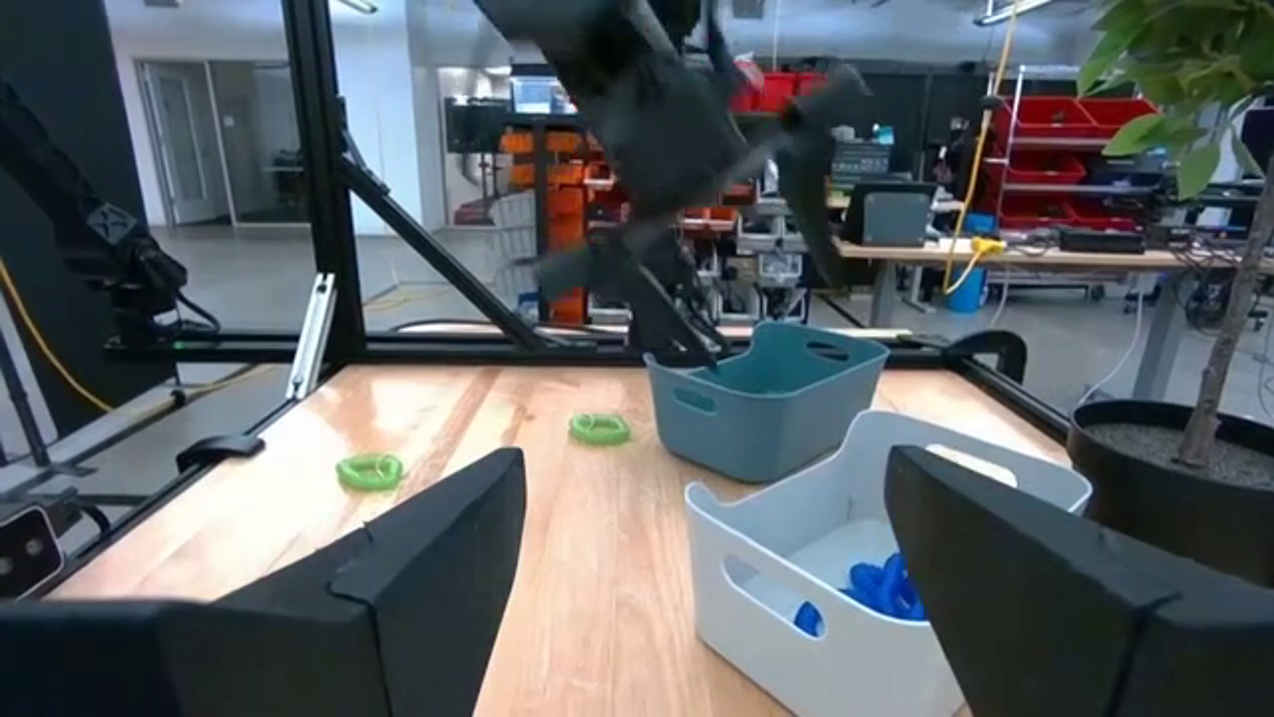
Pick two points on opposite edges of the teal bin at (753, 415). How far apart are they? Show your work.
Physical size ≈ 19.3 cm
Edges: (660, 432), (880, 371)
Size in pixels = √((880 - 660)² + (432 - 371)²) = 228 px
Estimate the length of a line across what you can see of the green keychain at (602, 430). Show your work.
Physical size ≈ 5.3 cm
Edges: (570, 430), (630, 430)
Size in pixels = 630 - 570 = 60 px
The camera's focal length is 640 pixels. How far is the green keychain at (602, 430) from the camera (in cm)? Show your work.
Distance from the camera = focal length × physical size / size in pixels = 640 × 5.3 / 60 = 56.5 cm
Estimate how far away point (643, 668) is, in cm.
31.4
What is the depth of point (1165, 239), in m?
2.291
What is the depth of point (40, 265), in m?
2.228
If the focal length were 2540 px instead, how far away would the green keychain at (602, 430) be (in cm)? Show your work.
Distance from the camera = focal length × physical size / size in pixels = 2540 × 5.3 / 60 = 224.4 cm
